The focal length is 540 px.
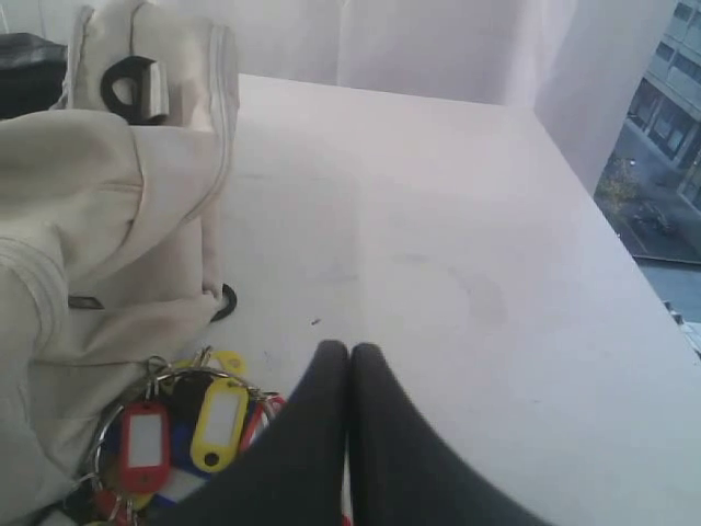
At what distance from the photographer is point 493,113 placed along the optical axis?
68.3cm

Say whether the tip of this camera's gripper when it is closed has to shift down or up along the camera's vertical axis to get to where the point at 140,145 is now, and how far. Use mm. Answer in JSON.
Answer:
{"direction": "up", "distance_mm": 70}

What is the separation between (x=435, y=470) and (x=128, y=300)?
25.5 cm

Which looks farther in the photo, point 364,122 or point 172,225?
point 364,122

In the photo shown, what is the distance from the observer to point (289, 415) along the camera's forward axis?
85 mm

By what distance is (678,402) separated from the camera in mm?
328

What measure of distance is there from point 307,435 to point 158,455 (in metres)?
0.189

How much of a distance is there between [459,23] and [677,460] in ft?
1.900

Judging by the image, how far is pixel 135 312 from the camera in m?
0.285

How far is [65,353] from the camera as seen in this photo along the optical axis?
0.796 ft

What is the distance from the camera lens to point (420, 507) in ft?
0.203

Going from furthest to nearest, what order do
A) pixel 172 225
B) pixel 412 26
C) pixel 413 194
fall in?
pixel 412 26, pixel 413 194, pixel 172 225

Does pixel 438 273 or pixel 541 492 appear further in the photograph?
pixel 438 273

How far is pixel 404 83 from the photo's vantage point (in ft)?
2.483

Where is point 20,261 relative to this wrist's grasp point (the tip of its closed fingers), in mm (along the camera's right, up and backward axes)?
(-114, 24, -69)

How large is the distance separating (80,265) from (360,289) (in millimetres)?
206

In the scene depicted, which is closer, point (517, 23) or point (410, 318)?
point (410, 318)

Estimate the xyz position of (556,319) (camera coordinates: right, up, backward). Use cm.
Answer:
(14.4, -5.7, -37.8)

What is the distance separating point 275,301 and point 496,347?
0.148m

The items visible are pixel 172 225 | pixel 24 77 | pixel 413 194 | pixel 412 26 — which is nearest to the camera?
pixel 172 225

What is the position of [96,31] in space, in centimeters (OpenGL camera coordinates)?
(-13.8, 11.3, -29.7)

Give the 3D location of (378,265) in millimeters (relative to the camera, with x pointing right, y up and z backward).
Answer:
(22, -21, -406)

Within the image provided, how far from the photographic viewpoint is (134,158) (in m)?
0.222

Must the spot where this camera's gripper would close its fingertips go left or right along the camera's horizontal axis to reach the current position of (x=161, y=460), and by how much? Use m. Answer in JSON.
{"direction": "left", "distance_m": 0.081}

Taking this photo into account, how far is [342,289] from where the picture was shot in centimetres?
37.9

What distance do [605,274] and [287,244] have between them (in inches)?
9.84

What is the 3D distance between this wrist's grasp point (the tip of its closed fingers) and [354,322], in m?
0.235
